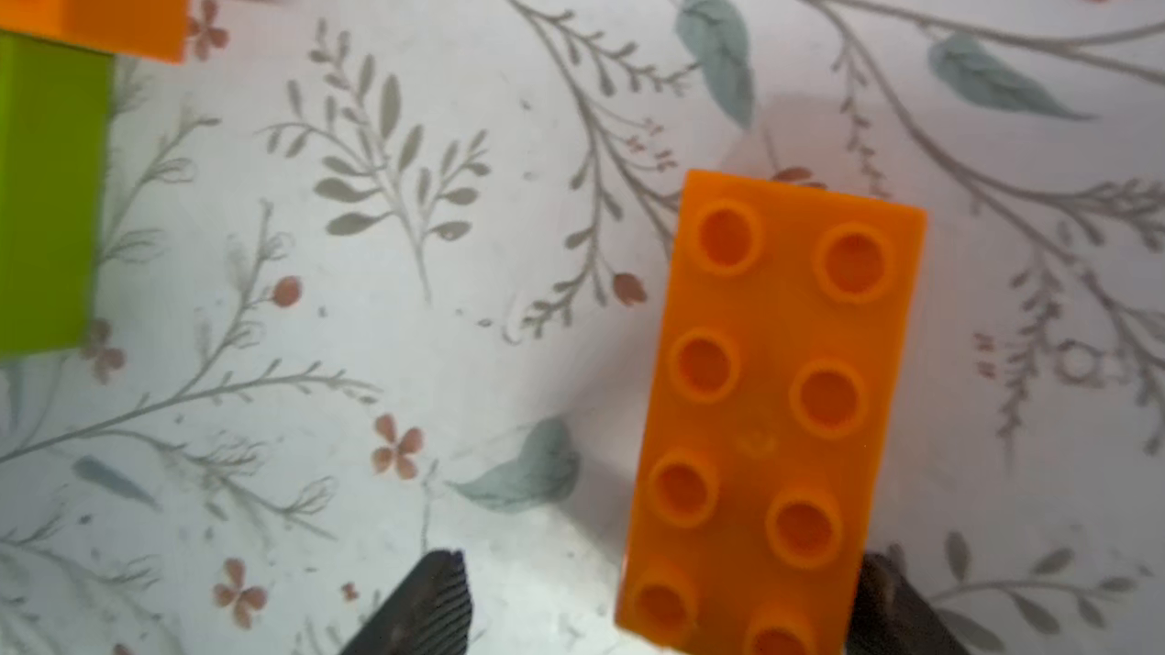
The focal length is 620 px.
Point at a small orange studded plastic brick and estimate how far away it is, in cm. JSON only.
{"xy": [794, 266], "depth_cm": 7.7}
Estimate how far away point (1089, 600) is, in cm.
9.0
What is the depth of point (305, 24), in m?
0.126
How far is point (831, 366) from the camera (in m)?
0.075
